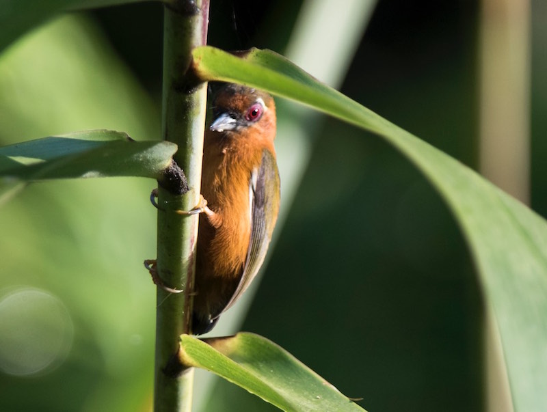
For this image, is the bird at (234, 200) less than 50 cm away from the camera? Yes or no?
yes
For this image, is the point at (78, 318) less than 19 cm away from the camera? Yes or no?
no
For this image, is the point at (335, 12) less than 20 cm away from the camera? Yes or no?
no
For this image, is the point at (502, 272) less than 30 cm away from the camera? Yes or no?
yes
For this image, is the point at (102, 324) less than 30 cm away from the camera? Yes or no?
no
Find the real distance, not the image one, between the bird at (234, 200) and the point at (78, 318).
The estimated distance from the point at (78, 318) to the bird at (234, 200) is 11.2 cm.
